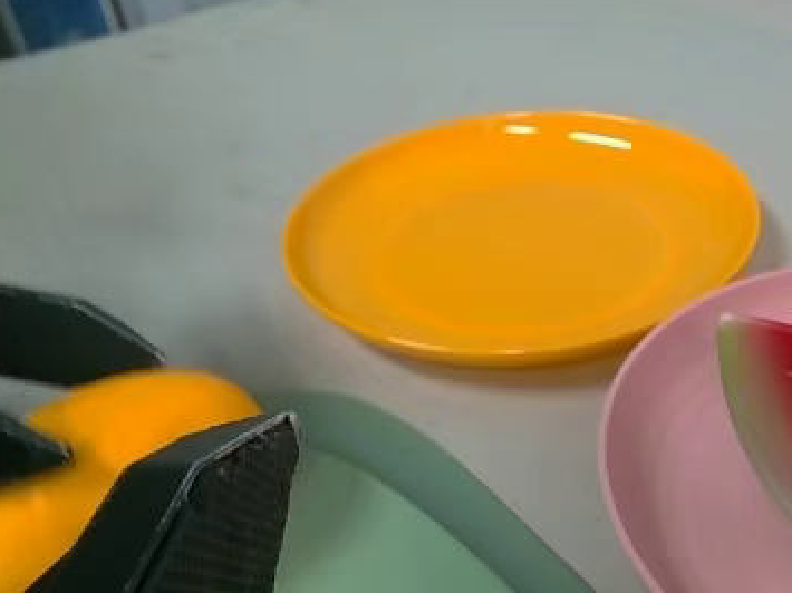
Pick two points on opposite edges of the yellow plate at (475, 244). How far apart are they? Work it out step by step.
Real span: about 19.3 cm
Opposite edges: (288, 268), (760, 209)
Span in pixels = sqrt((760 - 288)^2 + (268 - 209)^2) = 476 px
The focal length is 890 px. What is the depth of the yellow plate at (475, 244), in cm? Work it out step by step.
Distance from the camera = focal length * real span / span in pixels = 890 * 19.3 / 476 = 36.1 cm
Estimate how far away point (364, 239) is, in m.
0.392
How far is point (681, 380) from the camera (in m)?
0.288
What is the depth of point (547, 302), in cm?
34.5
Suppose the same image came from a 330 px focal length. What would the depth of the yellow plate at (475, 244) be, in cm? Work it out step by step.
Distance from the camera = focal length * real span / span in pixels = 330 * 19.3 / 476 = 13.4 cm
